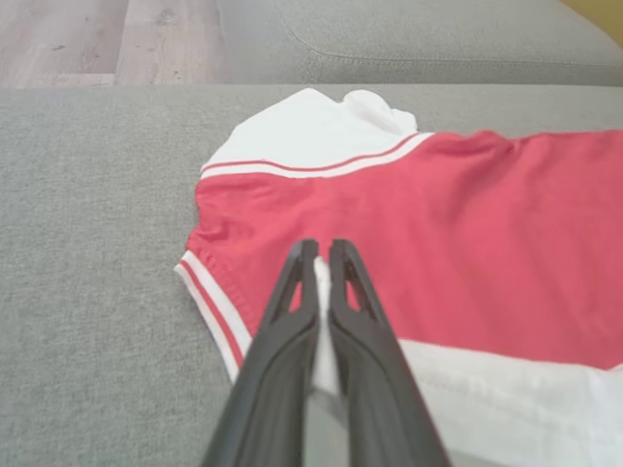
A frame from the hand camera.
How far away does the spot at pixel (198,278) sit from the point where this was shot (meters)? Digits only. 0.201
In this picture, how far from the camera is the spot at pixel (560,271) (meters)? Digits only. 0.234
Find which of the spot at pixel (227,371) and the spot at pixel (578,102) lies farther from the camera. spot at pixel (578,102)
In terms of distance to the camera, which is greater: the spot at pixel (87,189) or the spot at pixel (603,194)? spot at pixel (603,194)
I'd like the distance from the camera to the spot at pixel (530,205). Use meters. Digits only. 0.267
